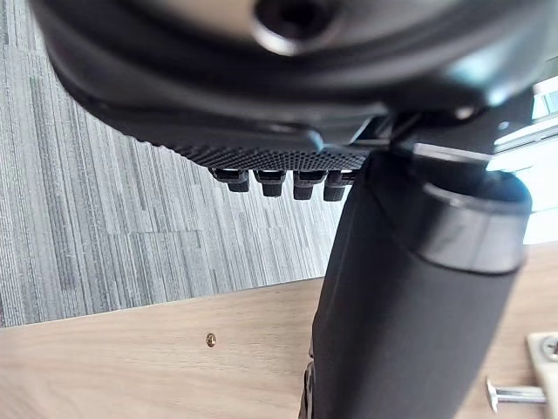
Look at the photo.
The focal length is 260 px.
farther-by pixel (74, 237) vs pixel (469, 370):
62.7 centimetres
pixel (57, 335) camera range:
29.0 centimetres
range to pixel (120, 395):
20.8 centimetres
more remote of pixel (204, 201) and pixel (318, 158):
pixel (204, 201)
estimated 3D distance, pixel (204, 201) to pixel (134, 272):
38.3 centimetres
sensor-to-pixel (134, 272) distance:
78.1 centimetres
